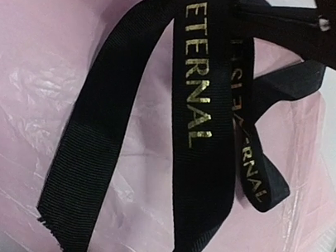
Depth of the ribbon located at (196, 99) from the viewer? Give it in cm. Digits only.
12.0
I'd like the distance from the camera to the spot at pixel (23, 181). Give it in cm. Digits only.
12.8
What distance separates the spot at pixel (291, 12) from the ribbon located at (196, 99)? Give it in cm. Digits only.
5.6
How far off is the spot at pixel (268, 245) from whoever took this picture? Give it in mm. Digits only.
181
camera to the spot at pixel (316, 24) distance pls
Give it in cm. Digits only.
9.3
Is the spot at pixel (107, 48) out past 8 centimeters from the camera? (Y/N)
Y
